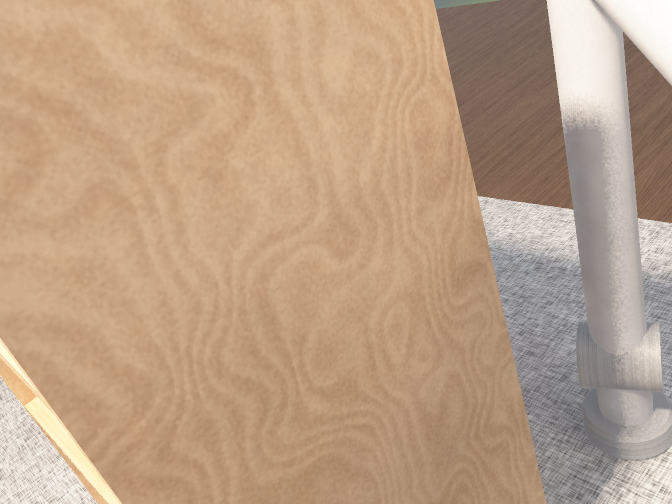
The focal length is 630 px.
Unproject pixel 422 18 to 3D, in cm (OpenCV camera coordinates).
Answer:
(4.9, -13.2, 35.6)

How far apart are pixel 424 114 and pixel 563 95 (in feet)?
0.757

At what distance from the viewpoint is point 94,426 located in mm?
264

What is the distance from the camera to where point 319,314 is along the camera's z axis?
1.124 feet

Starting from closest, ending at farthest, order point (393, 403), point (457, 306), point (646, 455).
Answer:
point (393, 403)
point (457, 306)
point (646, 455)

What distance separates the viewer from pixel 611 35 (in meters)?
0.506

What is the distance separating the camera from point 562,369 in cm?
82.9

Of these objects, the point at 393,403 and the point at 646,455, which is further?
the point at 646,455

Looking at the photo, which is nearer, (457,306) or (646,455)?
(457,306)

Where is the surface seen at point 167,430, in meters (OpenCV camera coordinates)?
(-0.078, 0.083, 0.289)

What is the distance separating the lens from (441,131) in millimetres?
385

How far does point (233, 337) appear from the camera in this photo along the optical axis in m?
0.306

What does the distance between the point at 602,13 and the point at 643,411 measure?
16.41 inches

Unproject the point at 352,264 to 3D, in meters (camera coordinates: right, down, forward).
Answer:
(0.009, 0.007, 0.353)

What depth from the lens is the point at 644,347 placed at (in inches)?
24.84

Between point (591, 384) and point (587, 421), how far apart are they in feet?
0.230

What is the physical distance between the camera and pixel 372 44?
13.15 inches

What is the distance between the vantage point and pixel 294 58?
30.1cm

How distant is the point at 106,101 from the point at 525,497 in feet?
1.586

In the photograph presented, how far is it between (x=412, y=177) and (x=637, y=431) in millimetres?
473

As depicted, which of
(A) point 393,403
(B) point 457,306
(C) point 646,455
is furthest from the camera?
(C) point 646,455
